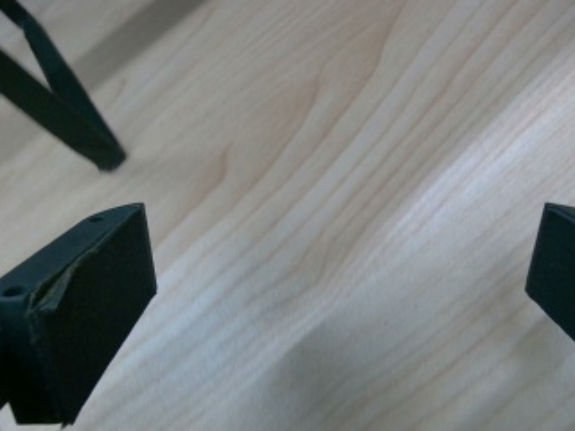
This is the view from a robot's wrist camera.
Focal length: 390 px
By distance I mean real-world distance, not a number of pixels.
The distance separating point (275, 358) and point (444, 69) is roughly 6 inches.
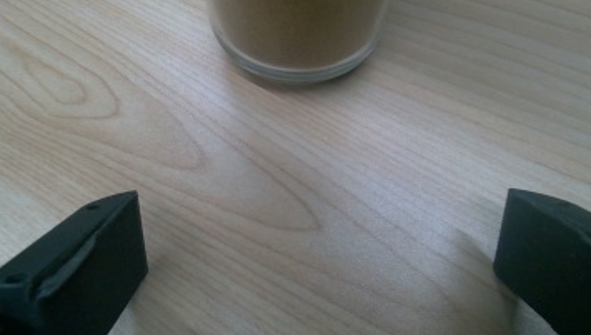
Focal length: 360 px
The distance separating point (112, 92) and point (473, 42) is roughly 4 inches.
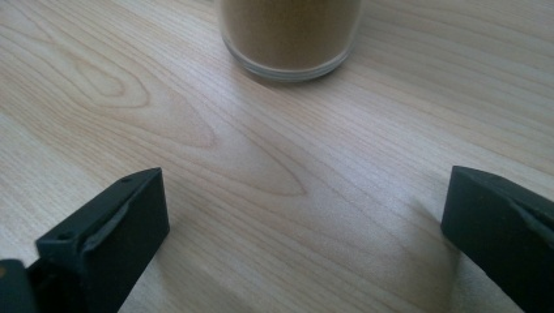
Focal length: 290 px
The distance separating point (157, 131) and point (305, 30) is roughly 2 inches.
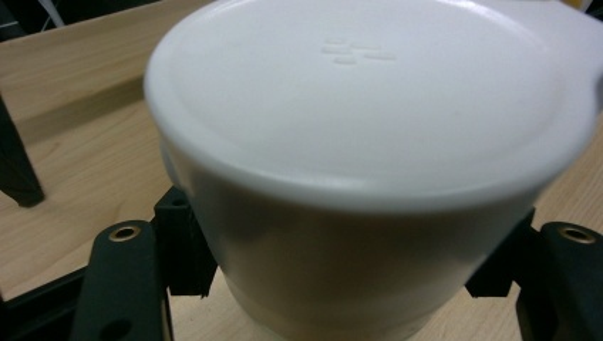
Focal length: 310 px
The distance separating point (110, 83) and point (23, 78) is roughly 3 inches.
